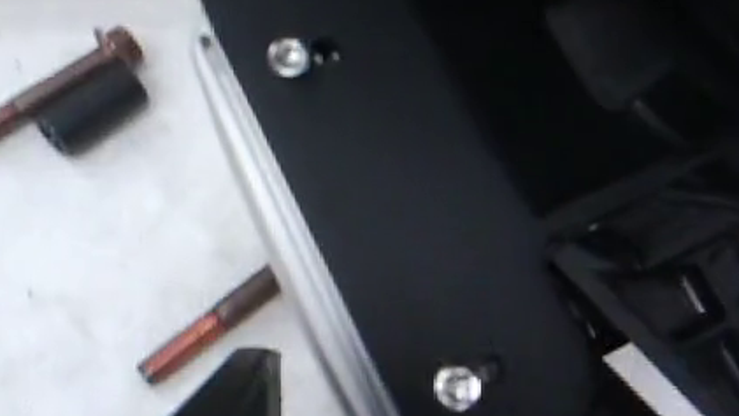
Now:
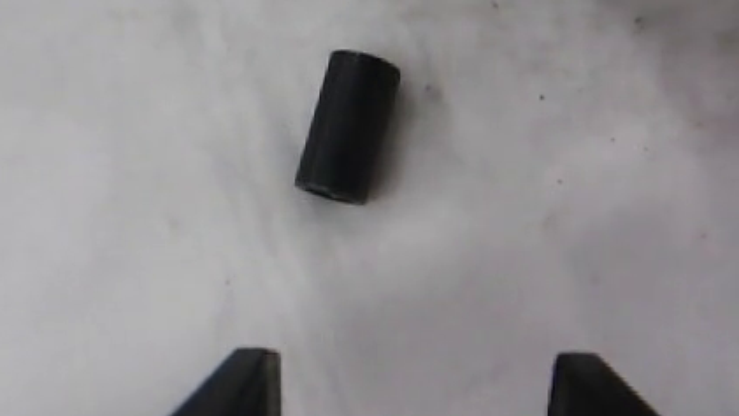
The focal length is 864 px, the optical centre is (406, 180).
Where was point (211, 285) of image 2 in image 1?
out of view
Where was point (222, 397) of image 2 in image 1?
on the gripper
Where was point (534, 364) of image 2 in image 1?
out of view
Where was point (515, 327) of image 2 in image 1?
out of view
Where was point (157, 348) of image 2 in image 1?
out of view
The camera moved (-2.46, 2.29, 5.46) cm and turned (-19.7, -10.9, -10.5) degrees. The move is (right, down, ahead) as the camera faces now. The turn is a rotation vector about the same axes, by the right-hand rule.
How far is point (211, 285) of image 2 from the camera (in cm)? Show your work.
In image 1: out of view, so can't triangulate
Depth by eye ≈ 20.7 cm
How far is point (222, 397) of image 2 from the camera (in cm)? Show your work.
In image 1: it moves with the camera, so can't triangulate
Depth by eye ≈ 9.8 cm
